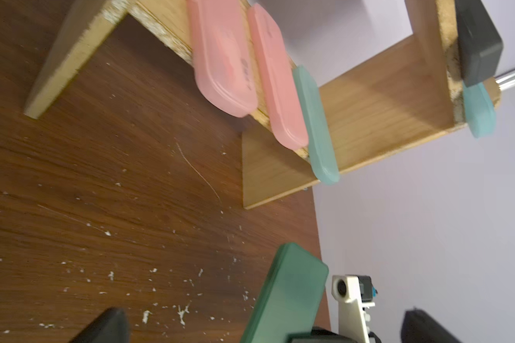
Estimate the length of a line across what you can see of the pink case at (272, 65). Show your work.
Actual size ~ 21.6 cm
Edges: (258, 4), (293, 149)
Size in pixels = sqrt((293 - 258)**2 + (149 - 4)**2) = 149 px
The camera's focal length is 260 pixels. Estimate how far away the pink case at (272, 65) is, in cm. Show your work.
Depth = focal length * actual size / size in pixels = 260 * 21.6 / 149 = 37.7 cm
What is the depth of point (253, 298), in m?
0.523
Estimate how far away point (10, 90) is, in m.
0.305
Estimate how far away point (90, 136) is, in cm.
36.2
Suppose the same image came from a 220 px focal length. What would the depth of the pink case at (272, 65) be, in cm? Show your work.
Depth = focal length * actual size / size in pixels = 220 * 21.6 / 149 = 31.9 cm
